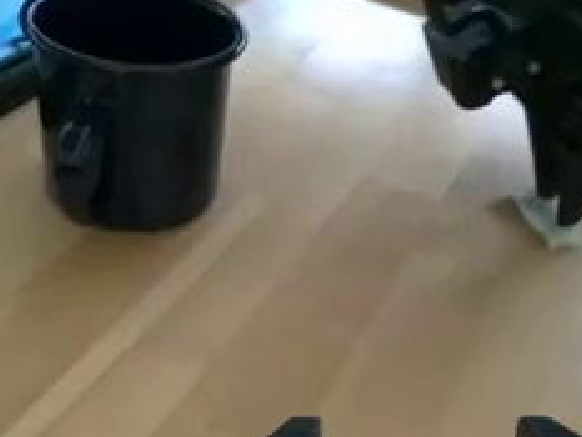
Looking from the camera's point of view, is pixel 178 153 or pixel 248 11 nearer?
pixel 178 153

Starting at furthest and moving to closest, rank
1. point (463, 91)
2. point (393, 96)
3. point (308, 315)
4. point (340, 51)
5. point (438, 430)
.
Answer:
point (340, 51) → point (393, 96) → point (463, 91) → point (308, 315) → point (438, 430)

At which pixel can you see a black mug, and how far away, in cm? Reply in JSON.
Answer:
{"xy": [133, 101], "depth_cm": 35.6}

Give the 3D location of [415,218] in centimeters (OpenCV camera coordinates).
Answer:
(7.1, 0.1, 45.6)

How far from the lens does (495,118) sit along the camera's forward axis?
57.9 cm

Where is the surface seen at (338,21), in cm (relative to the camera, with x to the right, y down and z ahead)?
(3.9, -15.7, 67.5)

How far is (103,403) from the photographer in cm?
30.8

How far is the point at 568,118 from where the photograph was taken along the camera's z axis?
0.407m

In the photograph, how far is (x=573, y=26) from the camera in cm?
37.7

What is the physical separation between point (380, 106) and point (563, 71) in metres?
0.183

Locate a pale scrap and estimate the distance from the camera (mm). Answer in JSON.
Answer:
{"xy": [543, 223], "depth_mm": 474}

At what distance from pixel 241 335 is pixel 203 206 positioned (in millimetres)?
90

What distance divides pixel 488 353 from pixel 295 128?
20.8cm

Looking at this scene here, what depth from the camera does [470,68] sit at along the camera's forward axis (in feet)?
1.309

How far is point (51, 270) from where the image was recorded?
36.7cm

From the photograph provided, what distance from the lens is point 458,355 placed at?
365mm

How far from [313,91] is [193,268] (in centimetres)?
21.9

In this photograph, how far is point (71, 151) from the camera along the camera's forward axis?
0.365 m

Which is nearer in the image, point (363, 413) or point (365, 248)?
point (363, 413)
